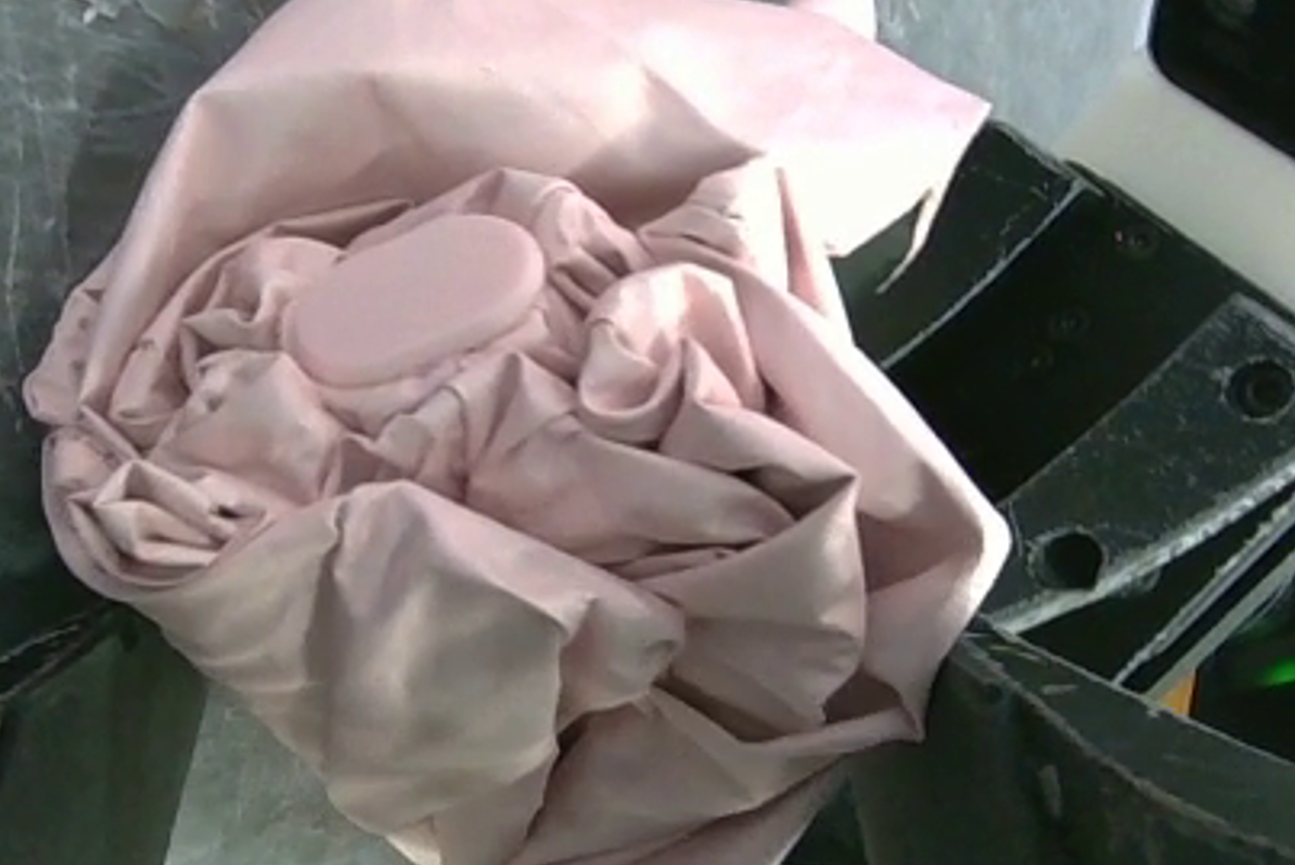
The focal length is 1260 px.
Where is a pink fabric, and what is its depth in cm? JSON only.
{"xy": [573, 551], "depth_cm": 10.8}
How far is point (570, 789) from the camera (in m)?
0.122
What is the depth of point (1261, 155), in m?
0.185
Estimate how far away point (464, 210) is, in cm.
11.5
